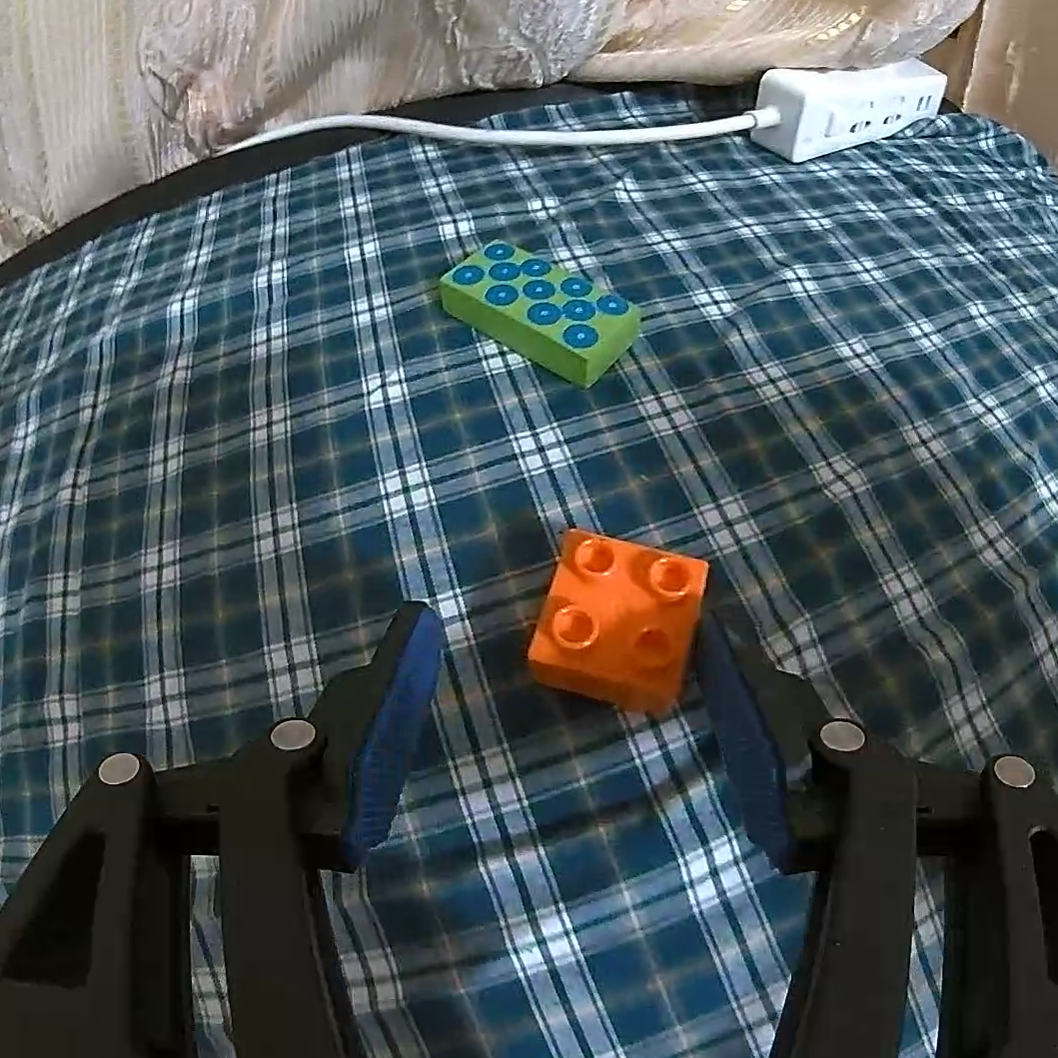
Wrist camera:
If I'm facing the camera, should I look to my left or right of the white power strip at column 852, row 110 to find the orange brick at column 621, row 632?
right
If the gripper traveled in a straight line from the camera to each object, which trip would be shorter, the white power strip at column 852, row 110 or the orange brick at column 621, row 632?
the orange brick
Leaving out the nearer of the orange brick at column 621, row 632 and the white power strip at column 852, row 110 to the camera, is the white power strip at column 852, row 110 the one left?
yes
